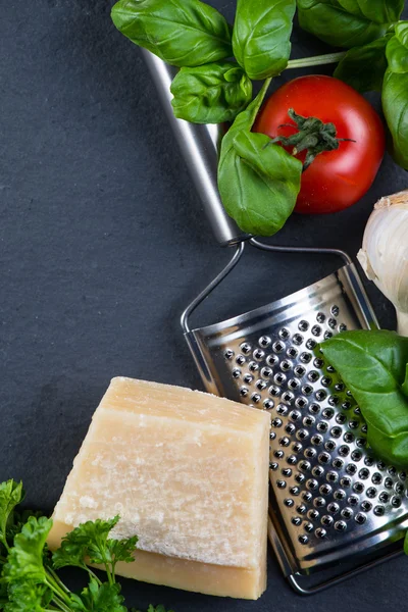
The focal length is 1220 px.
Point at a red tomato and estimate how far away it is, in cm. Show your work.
Pixel: (329, 165)
Edge pixels: (302, 77), (356, 201)
Apparent size = √((356 - 302)² + (201 - 77)²) = 135 px
True size ≈ 6.7 cm
Depth = focal length × true size / apparent size = 1220 × 6.7 / 135 = 60.5 cm
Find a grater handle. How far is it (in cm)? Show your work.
Pixel: (197, 155)
Edge pixels: (144, 49), (234, 243)
Apparent size = √((234 - 144)² + (243 - 49)²) = 214 px
True size ≈ 10.9 cm
Depth = focal length × true size / apparent size = 1220 × 10.9 / 214 = 62.1 cm
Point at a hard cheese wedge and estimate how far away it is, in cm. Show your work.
Pixel: (175, 486)
Edge pixels: (100, 404), (265, 583)
Apparent size = √((265 - 100)² + (583 - 404)²) = 243 px
True size ≈ 12.0 cm
Depth = focal length × true size / apparent size = 1220 × 12.0 / 243 = 60.2 cm
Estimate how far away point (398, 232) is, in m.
0.599
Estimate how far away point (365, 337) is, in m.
0.592
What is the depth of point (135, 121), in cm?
64.8
